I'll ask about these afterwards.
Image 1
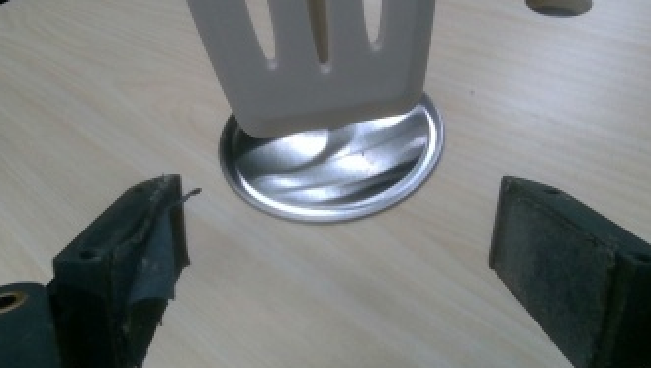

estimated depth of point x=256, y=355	20.3 centimetres
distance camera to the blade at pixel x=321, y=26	12.9 centimetres
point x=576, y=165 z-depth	25.6 centimetres
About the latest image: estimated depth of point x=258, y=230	24.7 centimetres
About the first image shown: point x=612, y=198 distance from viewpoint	24.0 centimetres
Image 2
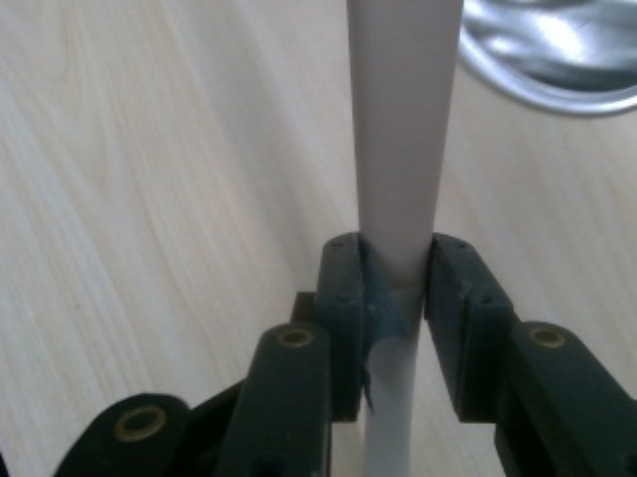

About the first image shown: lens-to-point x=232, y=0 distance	11.9 centimetres
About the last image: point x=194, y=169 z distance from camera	18.1 centimetres
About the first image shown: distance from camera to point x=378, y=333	20.5 centimetres
